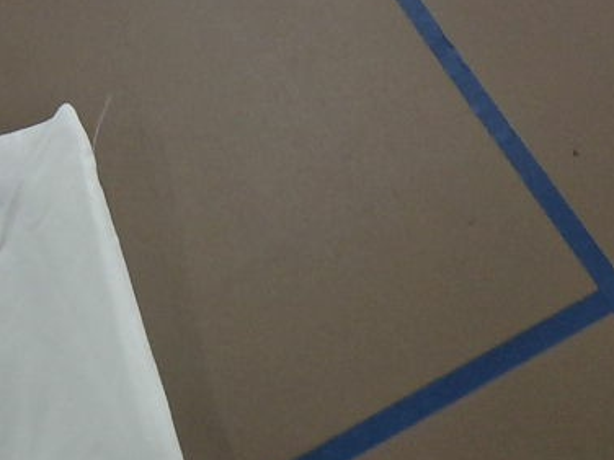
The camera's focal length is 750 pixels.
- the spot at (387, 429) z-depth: 287 mm
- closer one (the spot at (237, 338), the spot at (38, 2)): the spot at (237, 338)
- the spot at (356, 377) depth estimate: 295 mm
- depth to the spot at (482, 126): 329 mm
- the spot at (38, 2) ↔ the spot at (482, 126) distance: 223 mm
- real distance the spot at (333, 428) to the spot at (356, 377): 21 mm
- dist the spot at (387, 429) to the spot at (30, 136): 198 mm
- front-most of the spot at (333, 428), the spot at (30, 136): the spot at (333, 428)
